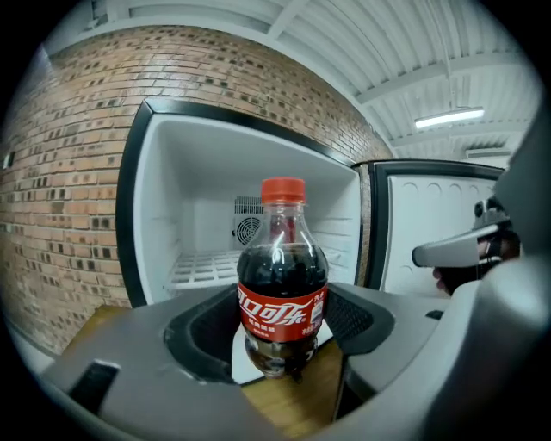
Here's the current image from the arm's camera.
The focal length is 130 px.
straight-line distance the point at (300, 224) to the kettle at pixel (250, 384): No kettle in this image
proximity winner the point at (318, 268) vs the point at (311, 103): The point at (318, 268)
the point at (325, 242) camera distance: 34.6 cm
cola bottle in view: Yes
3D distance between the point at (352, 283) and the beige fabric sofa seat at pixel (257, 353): No beige fabric sofa seat visible
